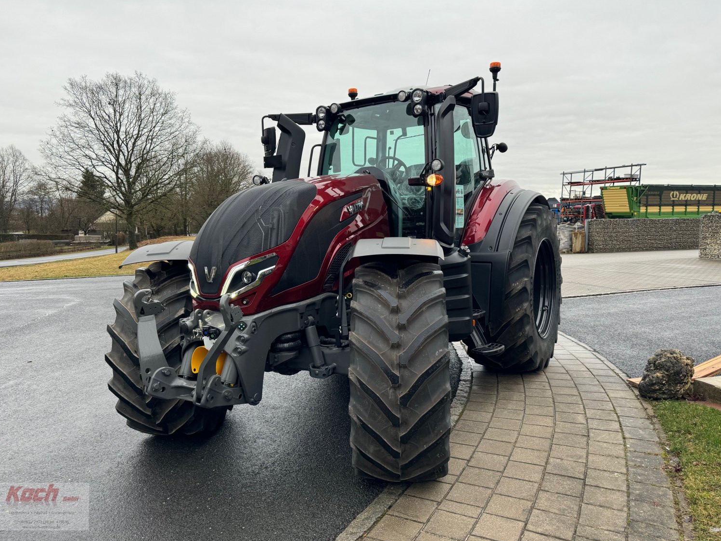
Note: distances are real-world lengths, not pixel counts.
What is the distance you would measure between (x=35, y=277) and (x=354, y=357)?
17670 mm

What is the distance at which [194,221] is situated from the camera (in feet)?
122

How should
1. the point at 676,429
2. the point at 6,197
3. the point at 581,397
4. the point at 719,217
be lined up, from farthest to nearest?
the point at 6,197 → the point at 719,217 → the point at 581,397 → the point at 676,429

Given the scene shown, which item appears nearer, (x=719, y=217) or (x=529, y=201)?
(x=529, y=201)

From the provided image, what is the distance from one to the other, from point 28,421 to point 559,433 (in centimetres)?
408

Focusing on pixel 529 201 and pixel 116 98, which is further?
pixel 116 98

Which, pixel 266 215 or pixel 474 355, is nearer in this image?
pixel 266 215

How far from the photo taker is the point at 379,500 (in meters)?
2.66

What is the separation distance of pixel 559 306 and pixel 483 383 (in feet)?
4.57

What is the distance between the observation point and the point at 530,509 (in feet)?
8.27

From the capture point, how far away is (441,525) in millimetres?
2415

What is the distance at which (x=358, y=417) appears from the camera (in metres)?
2.55

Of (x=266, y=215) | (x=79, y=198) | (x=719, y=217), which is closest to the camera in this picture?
(x=266, y=215)

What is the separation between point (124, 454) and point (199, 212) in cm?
3237

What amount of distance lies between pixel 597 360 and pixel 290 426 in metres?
3.37

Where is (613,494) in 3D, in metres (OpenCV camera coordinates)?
(1.34, 1.18, 2.65)

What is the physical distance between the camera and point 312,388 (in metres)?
4.65

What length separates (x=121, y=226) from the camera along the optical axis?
157ft

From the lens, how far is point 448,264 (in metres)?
3.45

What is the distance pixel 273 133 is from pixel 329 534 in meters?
2.93

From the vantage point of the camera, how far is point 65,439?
361cm

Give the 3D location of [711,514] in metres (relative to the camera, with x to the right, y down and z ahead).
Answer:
(1.72, 1.19, 2.45)

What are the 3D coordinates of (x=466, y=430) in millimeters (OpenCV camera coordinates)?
(740, 1123, 3488)
